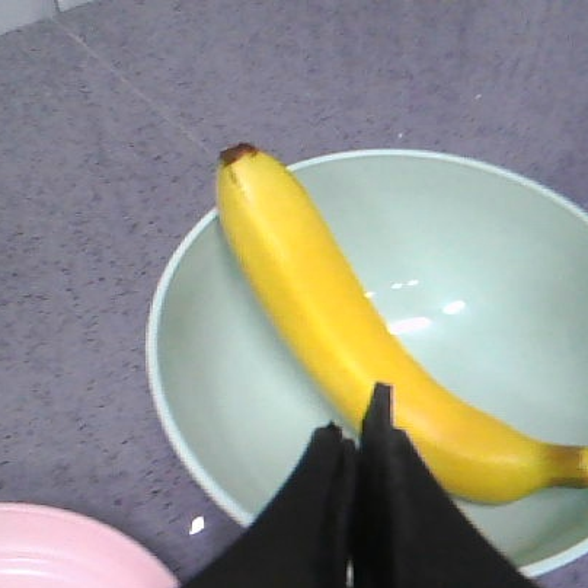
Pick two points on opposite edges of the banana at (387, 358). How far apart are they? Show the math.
Real size ≈ 16.6 cm
Edges: (218, 205), (534, 491)
Size in the image = √((534 − 218)² + (491 − 205)²) = 426 px
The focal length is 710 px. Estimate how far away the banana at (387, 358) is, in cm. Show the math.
Distance = focal length × real size ÷ size in the image = 710 × 16.6 ÷ 426 = 27.7 cm
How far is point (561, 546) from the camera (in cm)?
22.4
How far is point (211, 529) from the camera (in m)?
0.311
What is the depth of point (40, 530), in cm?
28.4
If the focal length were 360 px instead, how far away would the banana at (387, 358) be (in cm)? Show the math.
Distance = focal length × real size ÷ size in the image = 360 × 16.6 ÷ 426 = 14.0 cm
